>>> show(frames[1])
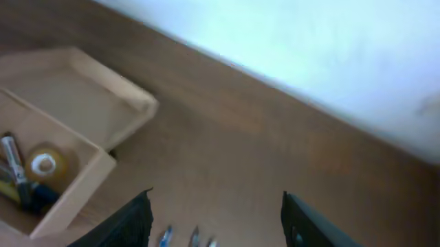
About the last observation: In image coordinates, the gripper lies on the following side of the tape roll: right.
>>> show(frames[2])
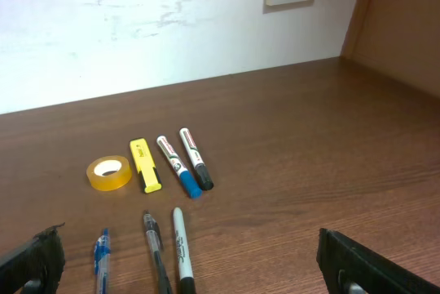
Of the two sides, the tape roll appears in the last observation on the left.
